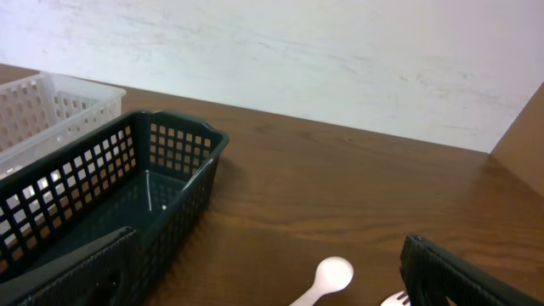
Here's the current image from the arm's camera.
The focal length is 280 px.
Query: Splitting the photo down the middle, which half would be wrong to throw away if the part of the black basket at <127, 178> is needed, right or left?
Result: left
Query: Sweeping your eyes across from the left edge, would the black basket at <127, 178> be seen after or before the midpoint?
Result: before
